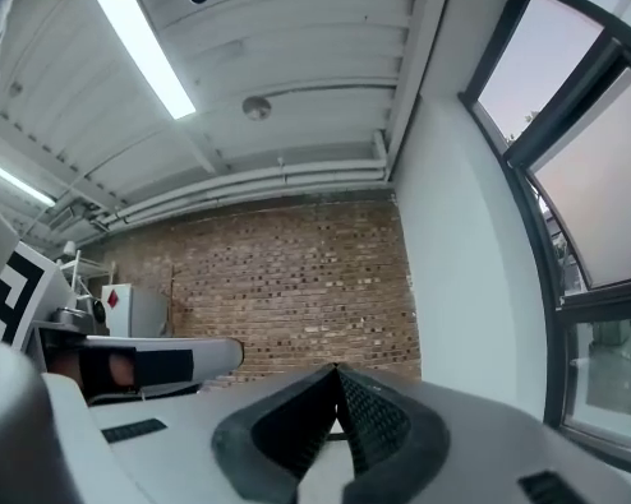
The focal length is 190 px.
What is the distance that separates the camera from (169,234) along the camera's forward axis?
2294 millimetres

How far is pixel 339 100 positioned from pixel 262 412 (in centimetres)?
199.3

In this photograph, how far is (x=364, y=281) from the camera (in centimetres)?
179.5

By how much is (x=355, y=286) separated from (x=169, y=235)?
2.42 meters

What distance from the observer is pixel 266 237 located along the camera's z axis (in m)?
2.07

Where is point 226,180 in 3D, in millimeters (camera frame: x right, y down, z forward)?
(-898, -724, 1862)

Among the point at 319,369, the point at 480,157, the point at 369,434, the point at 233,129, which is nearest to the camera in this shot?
the point at 369,434

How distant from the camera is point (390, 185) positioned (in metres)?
2.09

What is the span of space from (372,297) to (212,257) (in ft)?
5.79

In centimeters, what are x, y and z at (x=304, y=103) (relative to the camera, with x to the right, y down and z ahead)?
(-12.1, -130.3, 151.3)

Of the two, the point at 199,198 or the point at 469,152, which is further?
the point at 199,198

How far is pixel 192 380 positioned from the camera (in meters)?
0.09

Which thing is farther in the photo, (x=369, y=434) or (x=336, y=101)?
(x=336, y=101)

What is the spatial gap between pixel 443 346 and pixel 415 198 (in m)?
1.24

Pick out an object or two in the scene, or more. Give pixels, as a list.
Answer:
- window (627, 234)

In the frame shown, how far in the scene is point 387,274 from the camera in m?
1.79

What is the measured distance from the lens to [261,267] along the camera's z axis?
6.459 feet

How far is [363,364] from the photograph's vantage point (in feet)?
5.06
